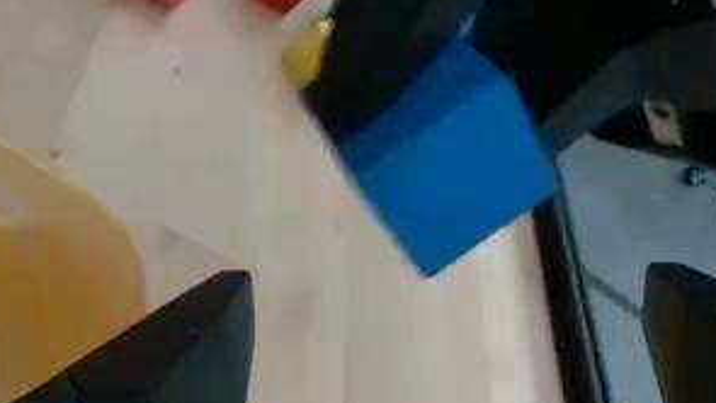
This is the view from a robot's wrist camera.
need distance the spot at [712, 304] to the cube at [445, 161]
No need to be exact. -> Best guess: 5 centimetres.
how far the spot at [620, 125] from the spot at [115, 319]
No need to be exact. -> Around 15 centimetres, point to point.
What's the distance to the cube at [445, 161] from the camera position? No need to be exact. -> The camera is 13 centimetres from the cube at [445, 161].
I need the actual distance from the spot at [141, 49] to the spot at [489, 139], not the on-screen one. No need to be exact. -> Straight line: 24 centimetres.
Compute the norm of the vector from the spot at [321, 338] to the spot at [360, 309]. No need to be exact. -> It's about 3 centimetres.
